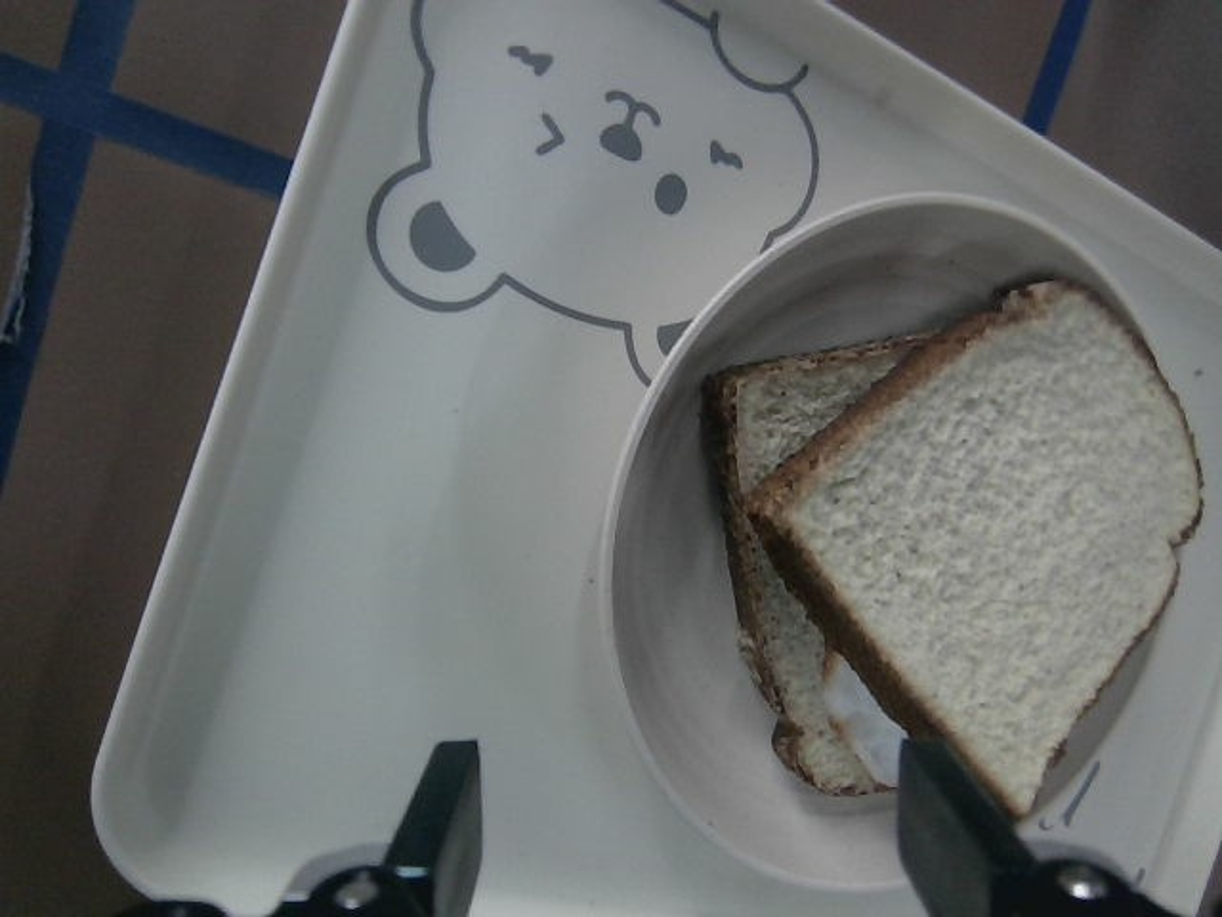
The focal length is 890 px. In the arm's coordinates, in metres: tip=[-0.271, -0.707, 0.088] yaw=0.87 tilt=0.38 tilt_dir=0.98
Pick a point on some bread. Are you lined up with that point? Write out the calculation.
Bread: at (978, 526)
Where the gripper would land: (550, 658)
Error right in the image ≈ 0.104 m
Error up in the image ≈ 0.034 m
Image right, in the arm's axes = (cos(yaw), sin(yaw)) = (cos(0.87), sin(0.87)) = (0.645, 0.764)
Image up, in the arm's axes = (-sin(yaw), cos(yaw)) = (-0.764, 0.645)
Move = error right * image right + error up * image up = 0.104 * (0.645, 0.764) + 0.034 * (-0.764, 0.645) = (0.041, 0.101) m
Target = tip + move = (-0.271, -0.707) + (0.041, 0.101) = (-0.230, -0.606) m
Length of the move = sqrt(0.041^2 + 0.101^2) = 0.109 m
Lined up (within 0.02 m)? 0.109 >= 0.02, so no
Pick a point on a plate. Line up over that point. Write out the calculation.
Plate: at (898, 266)
Where the gripper would land: (550, 658)
Error right in the image ≈ 0.100 m
Error up in the image ≈ 0.104 m
Image right, in the arm's axes = (cos(yaw), sin(yaw)) = (cos(0.87), sin(0.87)) = (0.645, 0.764)
Image up, in the arm's axes = (-sin(yaw), cos(yaw)) = (-0.764, 0.645)
Move = error right * image right + error up * image up = 0.100 * (0.645, 0.764) + 0.104 * (-0.764, 0.645) = (-0.015, 0.143) m
Target = tip + move = (-0.271, -0.707) + (-0.015, 0.143) = (-0.286, -0.564) m
Length of the move = sqrt((-0.015)^2 + 0.143^2) = 0.144 m
Lined up before moving (within 0.02 m)? 0.144 >= 0.02, so no
